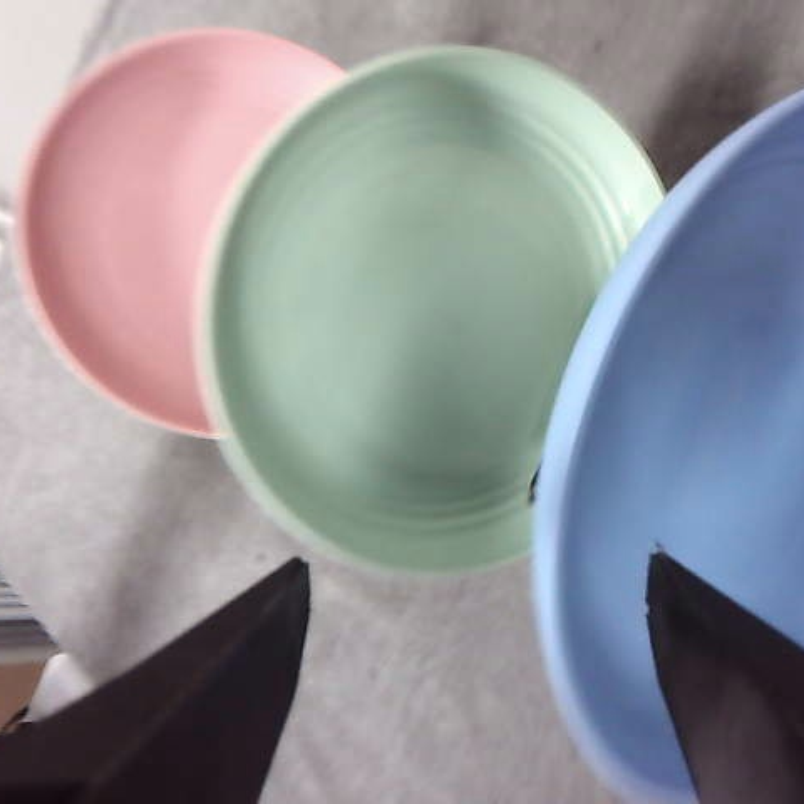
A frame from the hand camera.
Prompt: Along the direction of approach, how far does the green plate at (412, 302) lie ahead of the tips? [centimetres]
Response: 18.8 cm

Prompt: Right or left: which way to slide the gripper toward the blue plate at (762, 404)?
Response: right

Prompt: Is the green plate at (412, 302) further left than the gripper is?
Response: yes

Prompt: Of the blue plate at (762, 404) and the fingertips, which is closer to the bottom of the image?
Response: the fingertips

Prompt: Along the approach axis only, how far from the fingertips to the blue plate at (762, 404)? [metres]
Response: 0.102 m

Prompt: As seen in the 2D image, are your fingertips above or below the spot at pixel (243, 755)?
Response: above

